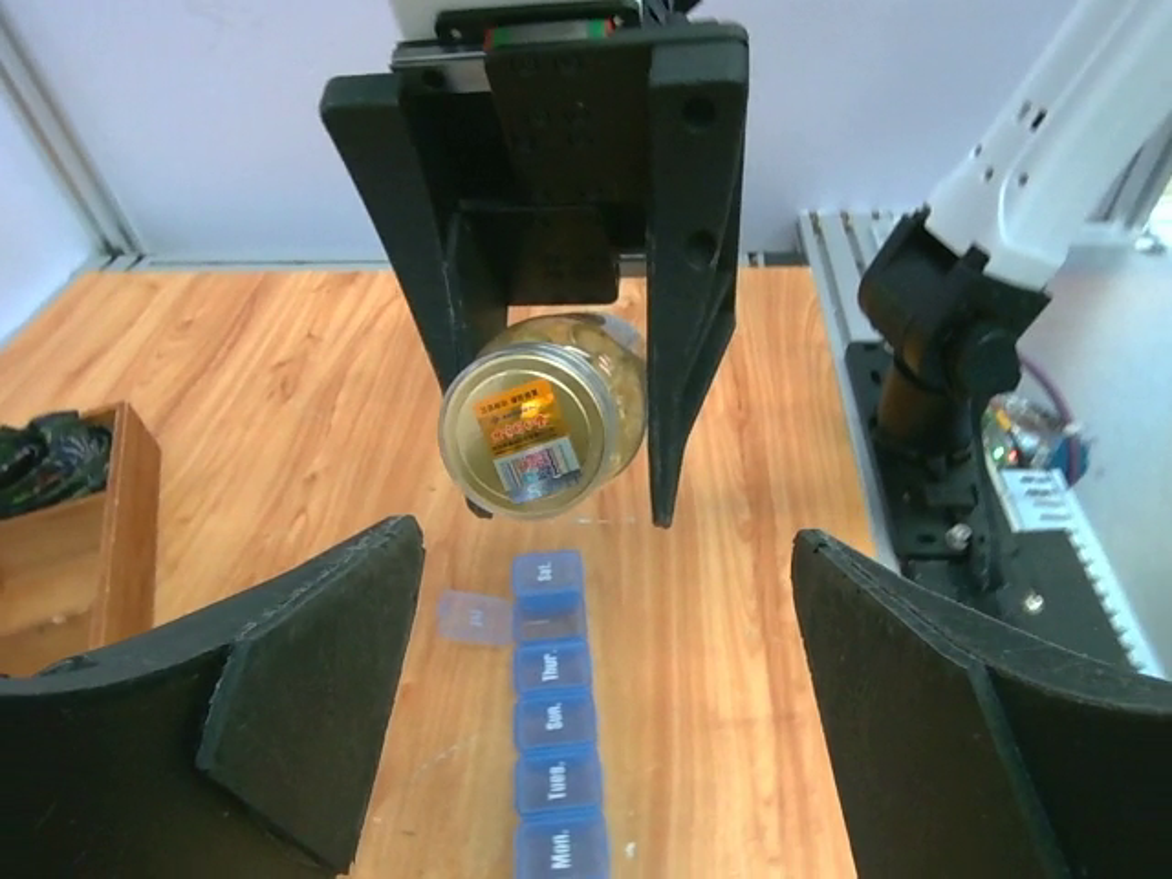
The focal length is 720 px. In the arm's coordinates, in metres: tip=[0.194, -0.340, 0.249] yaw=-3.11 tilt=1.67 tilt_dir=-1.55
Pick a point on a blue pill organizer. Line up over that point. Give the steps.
Blue pill organizer: at (550, 733)
Where the gripper would land: (648, 869)
Offset right in the image ≈ -0.043 m
Offset up in the image ≈ 0.051 m
Image right, in the arm's axes = (cos(yaw), sin(yaw)) = (cos(-3.11), sin(-3.11)) = (-1.000, -0.032)
Image up, in the arm's axes = (-sin(yaw), cos(yaw)) = (0.032, -1.000)
Move = offset right × image right + offset up × image up = -0.043 × (-1.000, -0.032) + 0.051 × (0.032, -1.000) = (0.045, -0.050) m
Goal = tip + move = (0.194, -0.340) + (0.045, -0.050) = (0.239, -0.390) m
Length of the move = √(0.045² + (-0.050)²) = 0.067 m
Lined up to begin with (within 0.02 m)? 0.067 ≥ 0.02, so no
